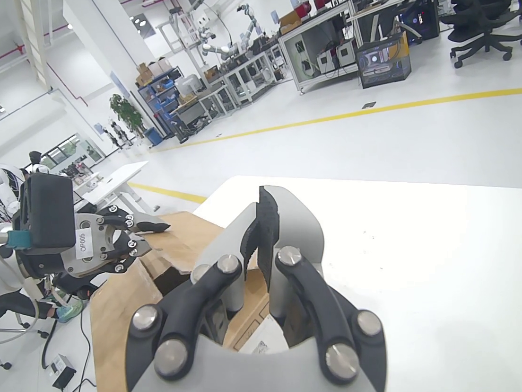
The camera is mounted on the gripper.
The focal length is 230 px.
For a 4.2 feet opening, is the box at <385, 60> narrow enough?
Yes.
